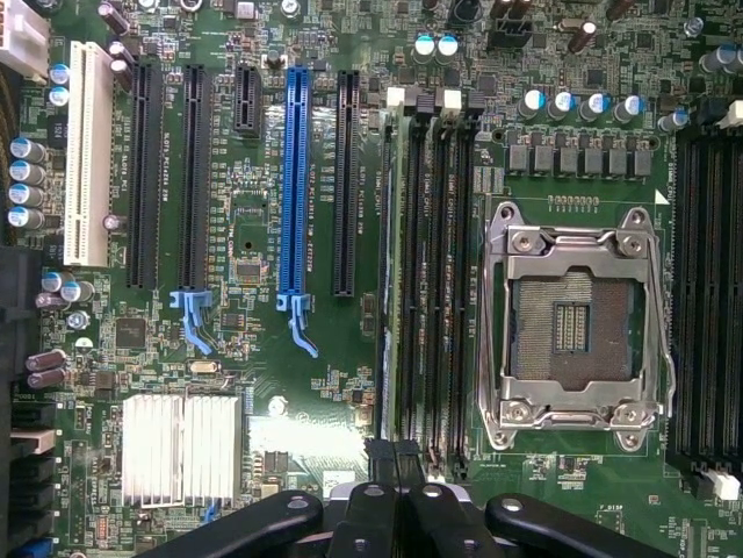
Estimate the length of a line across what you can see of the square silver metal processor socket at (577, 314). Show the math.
Physical size ~ 8.4 cm
Opposite edges: (575, 429), (579, 228)
Size in pixels = sqrt((579 - 575)**2 + (429 - 228)**2) = 201 px
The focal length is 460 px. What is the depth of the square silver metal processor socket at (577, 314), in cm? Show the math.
Distance from the camera = focal length * physical size / size in pixels = 460 * 8.4 / 201 = 19.2 cm
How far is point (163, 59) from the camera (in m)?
0.190
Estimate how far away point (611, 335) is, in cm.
19.2
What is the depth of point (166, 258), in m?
0.189
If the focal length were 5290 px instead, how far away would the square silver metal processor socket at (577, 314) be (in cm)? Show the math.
Distance from the camera = focal length * physical size / size in pixels = 5290 * 8.4 / 201 = 221.1 cm
